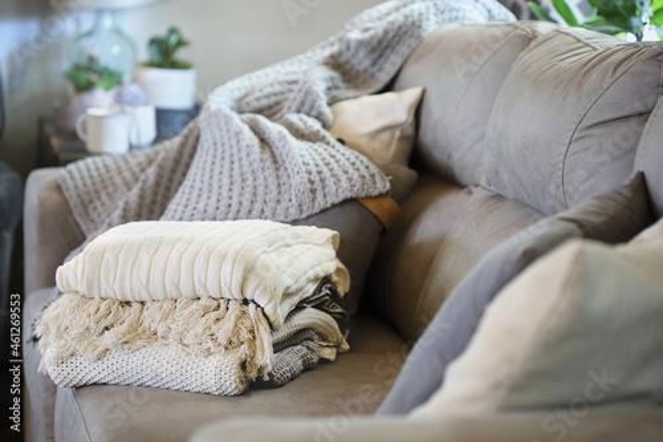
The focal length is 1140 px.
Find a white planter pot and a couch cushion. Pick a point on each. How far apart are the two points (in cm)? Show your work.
White planter pot: pixel (169, 86), depth ≈ 283.3 cm
Couch cushion: pixel (500, 272), depth ≈ 137.7 cm
Gap in the image plane ≈ 72.5 cm
Depth gap = 283.3 - 137.7 = 145.6 cm
Total distance = √(gap in the image plane² + depth gap²) = √(72.5² + 145.6²) = 162.7 cm
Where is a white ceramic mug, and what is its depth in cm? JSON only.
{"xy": [104, 130], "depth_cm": 254.0}
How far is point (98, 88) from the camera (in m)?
2.851
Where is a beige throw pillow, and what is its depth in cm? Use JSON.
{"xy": [382, 133], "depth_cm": 217.1}
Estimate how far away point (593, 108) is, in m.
1.697
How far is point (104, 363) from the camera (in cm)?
171.4
